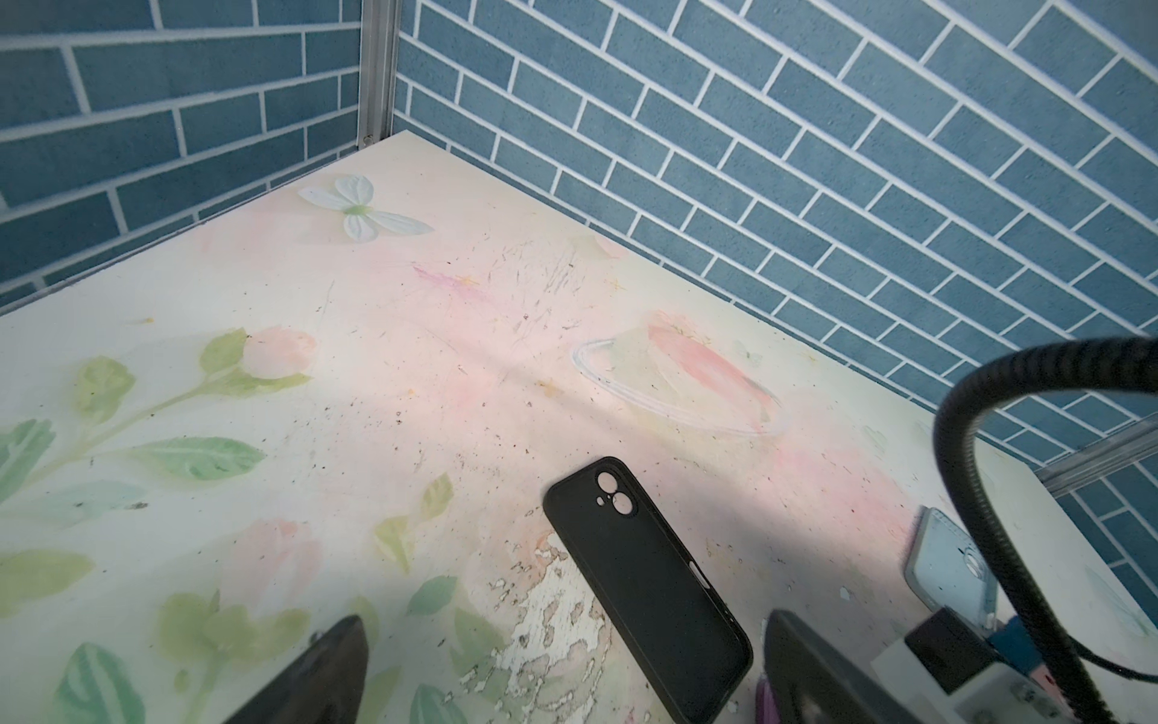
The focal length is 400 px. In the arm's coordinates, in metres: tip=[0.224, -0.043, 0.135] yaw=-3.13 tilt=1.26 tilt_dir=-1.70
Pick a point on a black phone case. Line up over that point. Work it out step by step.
Black phone case: at (677, 627)
Spot straight below the gripper: (439, 722)
Offset right in the picture ≈ 0.137 m
Offset up in the picture ≈ 0.048 m
Picture right, in the arm's axes = (cos(yaw), sin(yaw)) = (cos(-3.13), sin(-3.13)) = (-1.000, -0.012)
Picture up, in the arm's axes = (-sin(yaw), cos(yaw)) = (0.012, -1.000)
Move = offset right × picture right + offset up × picture up = 0.137 × (-1.000, -0.012) + 0.048 × (0.012, -1.000) = (-0.136, -0.050) m
Target = tip + move = (0.224, -0.043) + (-0.136, -0.050) = (0.088, -0.093) m
Length of the move = √((-0.136)² + (-0.050)²) = 0.145 m
Already lined up (within 0.02 m)? 0.145 ≥ 0.02, so no
